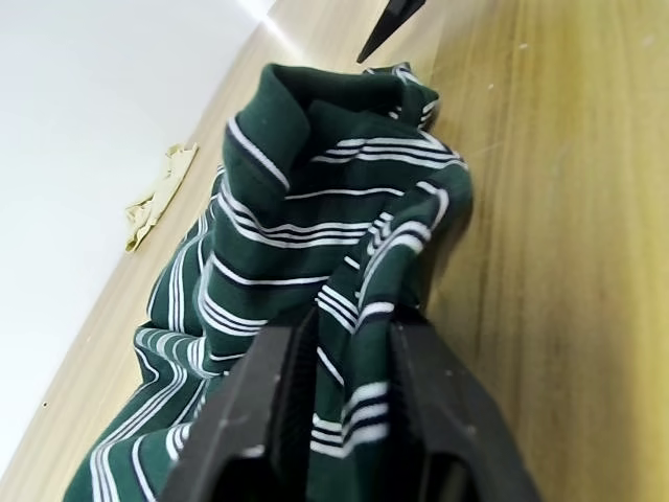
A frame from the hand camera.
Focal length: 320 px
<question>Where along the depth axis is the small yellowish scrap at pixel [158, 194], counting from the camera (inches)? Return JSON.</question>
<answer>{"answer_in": 21.6}</answer>
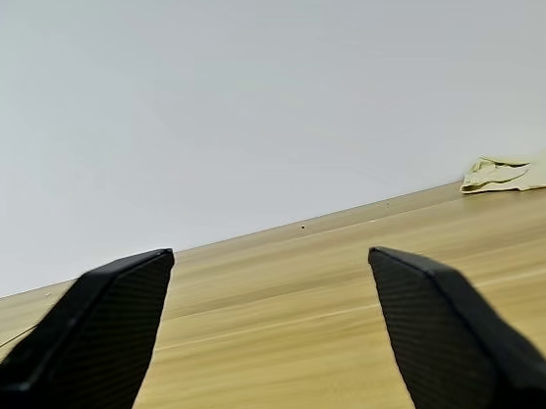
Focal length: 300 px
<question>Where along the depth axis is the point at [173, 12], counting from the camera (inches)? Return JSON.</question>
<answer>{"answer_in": 20.5}</answer>
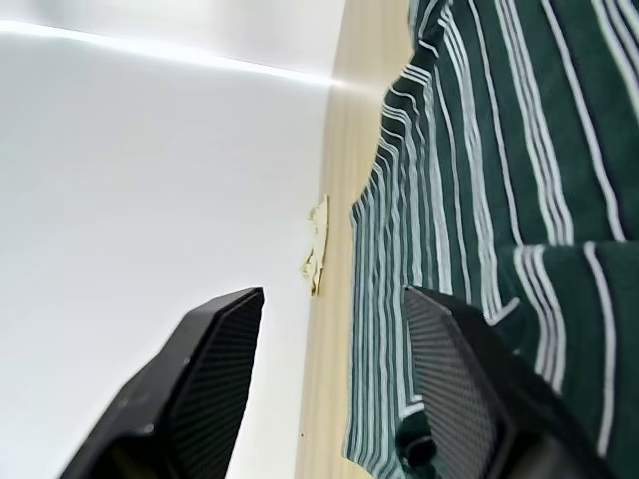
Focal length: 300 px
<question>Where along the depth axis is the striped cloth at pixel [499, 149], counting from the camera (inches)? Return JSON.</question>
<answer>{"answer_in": 5.4}</answer>
